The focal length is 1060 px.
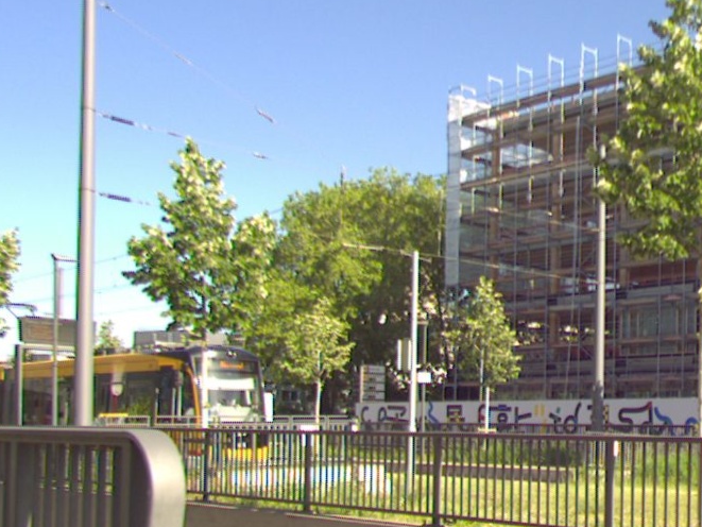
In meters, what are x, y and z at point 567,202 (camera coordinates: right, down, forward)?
(11.98, -3.41, 58.87)

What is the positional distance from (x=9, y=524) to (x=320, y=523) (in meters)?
8.26

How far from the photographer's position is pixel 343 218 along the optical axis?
74489 mm

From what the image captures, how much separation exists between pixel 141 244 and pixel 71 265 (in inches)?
366

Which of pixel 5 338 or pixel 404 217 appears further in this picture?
pixel 404 217

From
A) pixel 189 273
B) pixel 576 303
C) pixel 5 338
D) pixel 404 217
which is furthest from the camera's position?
pixel 404 217

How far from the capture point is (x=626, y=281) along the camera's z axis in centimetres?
5718

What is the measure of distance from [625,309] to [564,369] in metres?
6.55

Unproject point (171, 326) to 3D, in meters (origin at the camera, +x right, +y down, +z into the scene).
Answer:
(-2.73, 1.02, 17.93)

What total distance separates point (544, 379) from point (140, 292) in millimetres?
43528

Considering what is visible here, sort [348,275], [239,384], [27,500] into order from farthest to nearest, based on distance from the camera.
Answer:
[348,275] → [239,384] → [27,500]

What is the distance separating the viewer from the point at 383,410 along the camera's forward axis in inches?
2792

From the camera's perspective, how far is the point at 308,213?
243 feet

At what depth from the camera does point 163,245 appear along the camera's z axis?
17.7 metres

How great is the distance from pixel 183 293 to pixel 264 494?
3.31 meters

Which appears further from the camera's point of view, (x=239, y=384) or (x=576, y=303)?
(x=576, y=303)

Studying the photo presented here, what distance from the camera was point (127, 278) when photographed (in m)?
18.2

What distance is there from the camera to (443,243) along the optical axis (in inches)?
3021

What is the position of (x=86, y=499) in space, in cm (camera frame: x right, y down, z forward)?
(-95, 86, 418)

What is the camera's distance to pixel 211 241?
18.1 m

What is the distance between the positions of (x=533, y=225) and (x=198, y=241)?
5534 centimetres

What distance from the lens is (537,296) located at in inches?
2468

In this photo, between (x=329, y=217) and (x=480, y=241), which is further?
(x=329, y=217)
